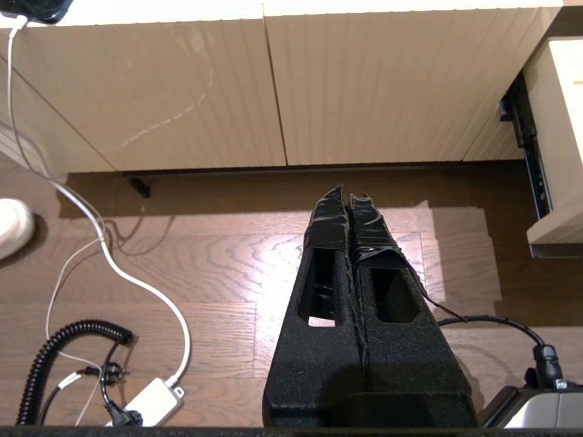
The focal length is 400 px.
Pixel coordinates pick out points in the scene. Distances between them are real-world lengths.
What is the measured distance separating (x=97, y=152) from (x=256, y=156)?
264mm

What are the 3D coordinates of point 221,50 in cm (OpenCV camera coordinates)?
(-7.9, -19.3, 45.6)

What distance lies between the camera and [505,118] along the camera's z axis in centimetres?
54.7

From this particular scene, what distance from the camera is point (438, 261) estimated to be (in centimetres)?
76.0

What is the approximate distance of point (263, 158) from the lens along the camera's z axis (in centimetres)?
69.4

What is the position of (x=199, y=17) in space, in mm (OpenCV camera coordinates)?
(-96, -209, 416)

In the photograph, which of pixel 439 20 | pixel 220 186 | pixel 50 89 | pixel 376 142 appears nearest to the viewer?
pixel 439 20

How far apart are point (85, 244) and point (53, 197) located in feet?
0.47

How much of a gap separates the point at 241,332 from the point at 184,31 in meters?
0.53

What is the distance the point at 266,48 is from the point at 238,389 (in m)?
0.57

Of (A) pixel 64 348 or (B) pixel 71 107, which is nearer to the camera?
(B) pixel 71 107

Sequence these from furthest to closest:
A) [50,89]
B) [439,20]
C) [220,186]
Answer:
[220,186]
[50,89]
[439,20]

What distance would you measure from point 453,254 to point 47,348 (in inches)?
31.63

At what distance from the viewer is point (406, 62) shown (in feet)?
1.55

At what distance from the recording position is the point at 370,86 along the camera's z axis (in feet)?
1.69

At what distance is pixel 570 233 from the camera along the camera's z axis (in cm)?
43.1

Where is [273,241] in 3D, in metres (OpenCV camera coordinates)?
(-0.035, 0.046, 0.804)

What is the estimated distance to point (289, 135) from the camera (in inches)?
24.54

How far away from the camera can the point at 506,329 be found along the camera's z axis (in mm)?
701

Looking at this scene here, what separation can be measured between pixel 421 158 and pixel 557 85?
26.0cm

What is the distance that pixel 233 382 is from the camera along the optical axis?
72.0 cm

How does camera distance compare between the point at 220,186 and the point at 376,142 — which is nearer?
the point at 376,142

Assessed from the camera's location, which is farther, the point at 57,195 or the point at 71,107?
the point at 57,195
